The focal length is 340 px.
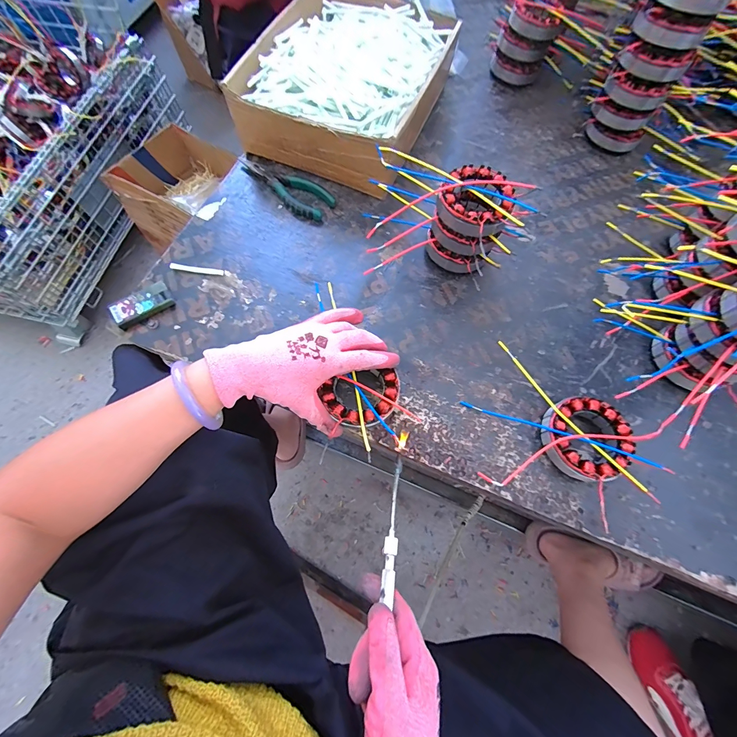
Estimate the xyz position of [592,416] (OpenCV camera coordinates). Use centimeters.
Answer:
(24.9, 5.3, 37.4)

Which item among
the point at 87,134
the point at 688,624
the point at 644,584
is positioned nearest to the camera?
the point at 644,584

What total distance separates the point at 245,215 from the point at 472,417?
407 millimetres

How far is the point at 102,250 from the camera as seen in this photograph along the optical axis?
960 mm

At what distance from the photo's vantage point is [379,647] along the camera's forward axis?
0.250 metres

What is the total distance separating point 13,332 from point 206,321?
109.8cm

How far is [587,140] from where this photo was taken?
22.36 inches

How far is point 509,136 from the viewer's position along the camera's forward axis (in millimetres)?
568

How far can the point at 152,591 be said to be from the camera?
1.033 ft

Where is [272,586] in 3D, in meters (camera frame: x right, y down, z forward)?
(-0.117, 0.267, 0.413)

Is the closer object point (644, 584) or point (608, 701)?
point (608, 701)

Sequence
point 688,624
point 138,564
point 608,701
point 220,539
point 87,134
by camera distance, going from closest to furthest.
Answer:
point 138,564
point 220,539
point 608,701
point 688,624
point 87,134

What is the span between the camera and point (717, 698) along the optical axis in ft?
1.859

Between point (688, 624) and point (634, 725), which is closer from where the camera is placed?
point (634, 725)

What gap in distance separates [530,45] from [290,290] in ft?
1.906

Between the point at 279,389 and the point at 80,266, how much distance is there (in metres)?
0.973

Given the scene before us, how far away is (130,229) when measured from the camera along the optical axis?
39.50 inches

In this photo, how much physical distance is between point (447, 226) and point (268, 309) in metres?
0.240

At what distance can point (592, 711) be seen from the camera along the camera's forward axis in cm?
38.7

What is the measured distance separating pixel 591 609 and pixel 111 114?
4.987 ft

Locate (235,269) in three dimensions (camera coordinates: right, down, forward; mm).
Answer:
(-175, -131, 443)

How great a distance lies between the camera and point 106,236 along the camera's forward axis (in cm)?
95.8
